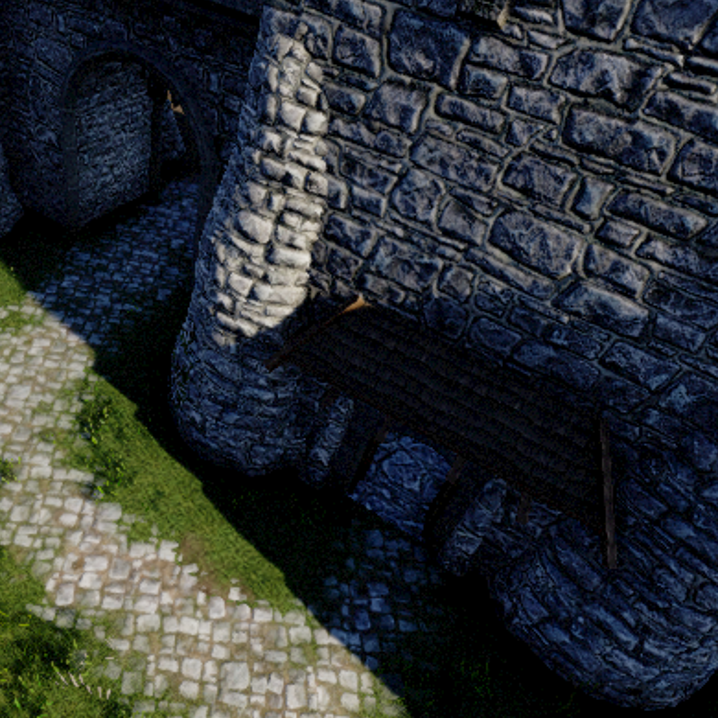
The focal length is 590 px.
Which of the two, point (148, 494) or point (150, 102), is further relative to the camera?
point (150, 102)

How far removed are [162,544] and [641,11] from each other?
11631 millimetres

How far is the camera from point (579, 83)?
24.1 feet

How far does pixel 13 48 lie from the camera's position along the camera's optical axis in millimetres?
14474

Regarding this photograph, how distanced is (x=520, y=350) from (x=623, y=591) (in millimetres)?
4467

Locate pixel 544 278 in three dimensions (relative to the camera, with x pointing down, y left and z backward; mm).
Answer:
(-1241, -2645, -9037)

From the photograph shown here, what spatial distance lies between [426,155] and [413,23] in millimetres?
1824

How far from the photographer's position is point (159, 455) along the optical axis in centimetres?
1322

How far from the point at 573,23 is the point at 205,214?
10.4m

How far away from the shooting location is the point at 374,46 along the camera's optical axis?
26.0 feet

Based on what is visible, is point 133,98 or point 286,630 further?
point 133,98

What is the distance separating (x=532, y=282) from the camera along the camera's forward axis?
30.0 feet

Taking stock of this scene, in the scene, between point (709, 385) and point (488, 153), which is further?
point (709, 385)

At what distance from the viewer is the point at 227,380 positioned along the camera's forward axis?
12.3 meters

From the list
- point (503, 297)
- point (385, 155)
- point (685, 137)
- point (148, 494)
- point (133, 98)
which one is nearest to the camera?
point (685, 137)

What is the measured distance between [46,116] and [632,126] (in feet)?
50.5

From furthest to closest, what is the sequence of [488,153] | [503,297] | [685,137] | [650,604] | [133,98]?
[133,98]
[650,604]
[503,297]
[488,153]
[685,137]

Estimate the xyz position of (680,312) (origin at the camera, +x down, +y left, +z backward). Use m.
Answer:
(-0.71, -4.22, -8.59)

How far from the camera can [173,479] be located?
509 inches

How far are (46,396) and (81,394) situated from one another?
2.61ft

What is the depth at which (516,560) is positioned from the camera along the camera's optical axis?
42.0ft

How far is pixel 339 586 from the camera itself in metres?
12.4

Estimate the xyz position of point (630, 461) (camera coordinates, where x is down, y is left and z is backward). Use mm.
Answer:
(1497, -4168, -10323)
